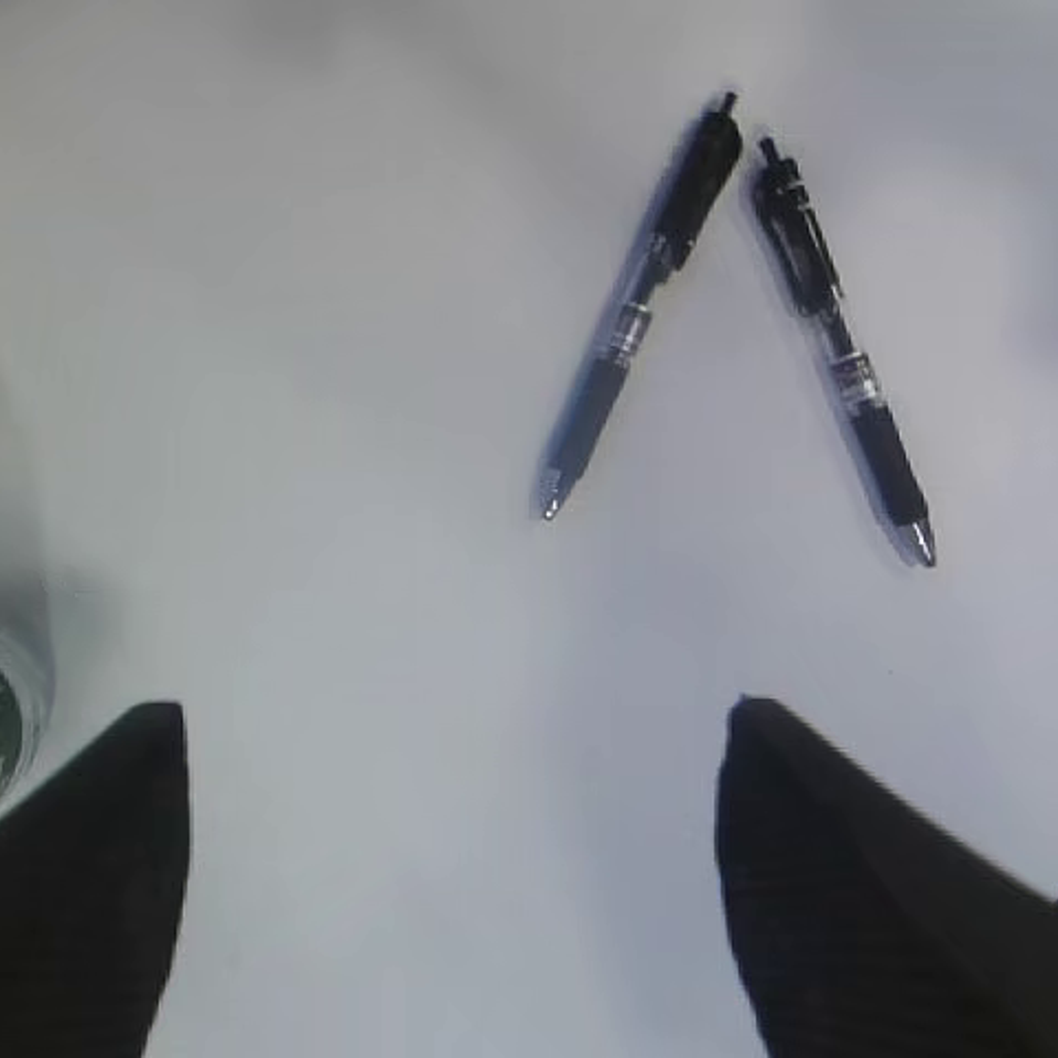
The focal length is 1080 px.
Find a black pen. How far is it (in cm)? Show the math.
Pixel: (779, 197)
Endpoints: (760, 145), (919, 559)
Size in the image = √((919 − 760)² + (559 − 145)²) = 443 px
Physical size ≈ 14.1 cm
Depth = focal length × physical size ÷ size in the image = 1080 × 14.1 ÷ 443 = 34.4 cm
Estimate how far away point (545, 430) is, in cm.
34.8
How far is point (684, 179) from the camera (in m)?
0.343
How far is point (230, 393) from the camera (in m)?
0.347
